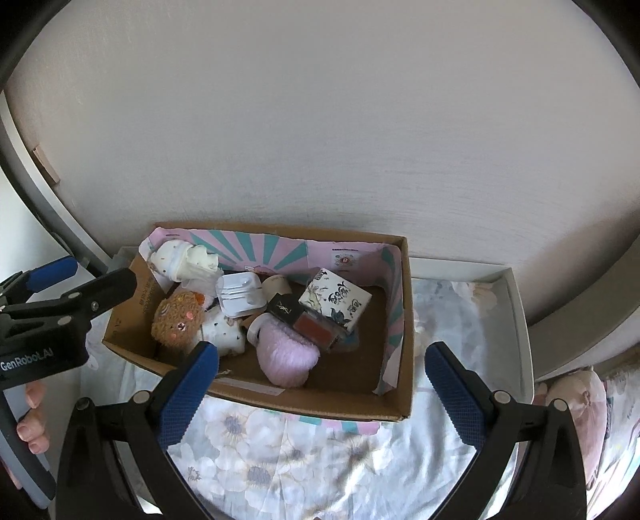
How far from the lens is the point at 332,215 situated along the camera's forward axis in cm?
24.2

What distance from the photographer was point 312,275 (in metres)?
0.282

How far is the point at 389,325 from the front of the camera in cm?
23.6

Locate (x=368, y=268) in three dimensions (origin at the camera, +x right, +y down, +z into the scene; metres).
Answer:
(0.053, 0.001, 0.261)

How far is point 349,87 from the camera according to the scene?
0.136 metres

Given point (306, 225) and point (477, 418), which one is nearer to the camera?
point (477, 418)

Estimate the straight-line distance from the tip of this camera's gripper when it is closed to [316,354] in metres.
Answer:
0.100

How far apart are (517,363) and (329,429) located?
246mm

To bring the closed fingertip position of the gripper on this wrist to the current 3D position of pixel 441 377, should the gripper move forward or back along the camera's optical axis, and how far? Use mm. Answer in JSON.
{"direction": "back", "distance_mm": 46}

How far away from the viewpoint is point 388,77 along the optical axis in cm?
12.4

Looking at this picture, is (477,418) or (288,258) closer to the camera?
(477,418)

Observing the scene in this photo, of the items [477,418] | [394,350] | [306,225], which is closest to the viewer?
[477,418]

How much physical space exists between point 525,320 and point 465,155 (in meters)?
0.219

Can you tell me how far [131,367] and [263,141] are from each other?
0.365 metres

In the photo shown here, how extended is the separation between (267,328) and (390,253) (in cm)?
14.2

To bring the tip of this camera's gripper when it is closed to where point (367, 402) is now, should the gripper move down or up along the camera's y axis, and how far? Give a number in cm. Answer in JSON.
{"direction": "down", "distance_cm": 7.8}

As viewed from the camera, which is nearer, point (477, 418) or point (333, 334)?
point (477, 418)

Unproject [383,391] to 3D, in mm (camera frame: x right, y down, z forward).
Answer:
(59, 114, 201)

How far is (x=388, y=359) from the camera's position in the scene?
0.193 metres

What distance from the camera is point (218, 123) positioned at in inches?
6.64

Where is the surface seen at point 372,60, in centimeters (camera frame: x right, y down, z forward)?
(3.5, -13.5, 11.6)

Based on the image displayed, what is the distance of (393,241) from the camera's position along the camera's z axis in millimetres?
224

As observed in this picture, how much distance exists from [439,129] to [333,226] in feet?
0.472

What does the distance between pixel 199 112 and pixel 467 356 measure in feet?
1.249

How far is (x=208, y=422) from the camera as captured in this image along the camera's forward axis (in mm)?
226

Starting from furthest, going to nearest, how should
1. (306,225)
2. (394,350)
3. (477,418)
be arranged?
1. (306,225)
2. (394,350)
3. (477,418)

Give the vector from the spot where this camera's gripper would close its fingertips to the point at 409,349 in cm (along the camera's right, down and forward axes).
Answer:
(6.6, 2.5, 4.0)
